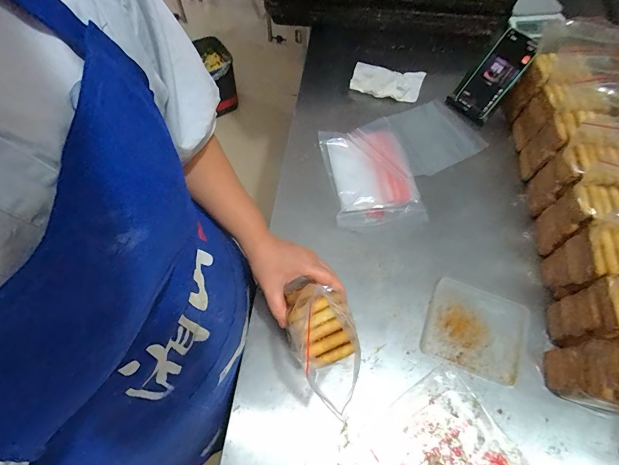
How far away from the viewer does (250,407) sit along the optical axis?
1.614 ft

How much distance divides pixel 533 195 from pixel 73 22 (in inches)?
26.96

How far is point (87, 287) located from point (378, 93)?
726 mm

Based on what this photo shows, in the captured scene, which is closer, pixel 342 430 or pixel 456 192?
pixel 342 430

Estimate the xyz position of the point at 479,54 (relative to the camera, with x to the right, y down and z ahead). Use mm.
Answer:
(421, -441, 859)

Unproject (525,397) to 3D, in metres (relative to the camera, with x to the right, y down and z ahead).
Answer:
(0.315, 0.241, 0.506)

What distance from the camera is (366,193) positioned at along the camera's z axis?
0.595 m

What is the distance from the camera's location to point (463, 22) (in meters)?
0.816

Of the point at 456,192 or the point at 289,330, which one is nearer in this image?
the point at 289,330

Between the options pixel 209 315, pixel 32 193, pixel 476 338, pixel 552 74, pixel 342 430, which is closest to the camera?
pixel 32 193

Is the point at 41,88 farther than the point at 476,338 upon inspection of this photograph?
No

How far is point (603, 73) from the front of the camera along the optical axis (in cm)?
59.3

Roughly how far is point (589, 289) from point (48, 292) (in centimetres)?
60.5

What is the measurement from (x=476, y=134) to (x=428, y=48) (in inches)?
11.33

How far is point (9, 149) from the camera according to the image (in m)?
0.144

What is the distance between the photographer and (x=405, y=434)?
0.482 meters

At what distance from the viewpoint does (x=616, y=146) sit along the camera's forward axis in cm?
53.9

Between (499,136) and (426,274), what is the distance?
0.371 meters

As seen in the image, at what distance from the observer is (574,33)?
587 mm

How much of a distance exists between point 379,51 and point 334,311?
70.8cm

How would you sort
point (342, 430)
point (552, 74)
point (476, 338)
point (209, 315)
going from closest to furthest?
1. point (209, 315)
2. point (342, 430)
3. point (476, 338)
4. point (552, 74)

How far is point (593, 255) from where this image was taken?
1.612 ft

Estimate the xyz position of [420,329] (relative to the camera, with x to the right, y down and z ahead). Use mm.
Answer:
(174, 151, 542)
